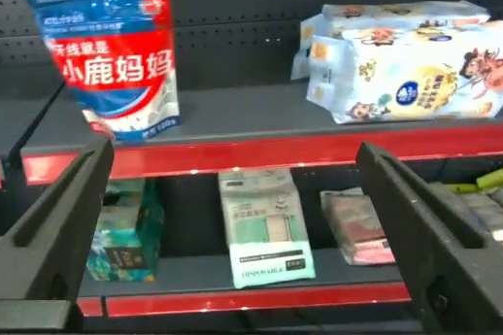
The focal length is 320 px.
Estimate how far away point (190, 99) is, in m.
0.49
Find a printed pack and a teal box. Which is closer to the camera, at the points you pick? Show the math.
Printed pack: at (423, 73), depth: about 36.7 cm
Teal box: at (123, 252), depth: about 59.4 cm
Comparison: 36.7 < 59.4
Closer to the camera: printed pack
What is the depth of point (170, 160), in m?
0.41
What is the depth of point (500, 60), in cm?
36.2
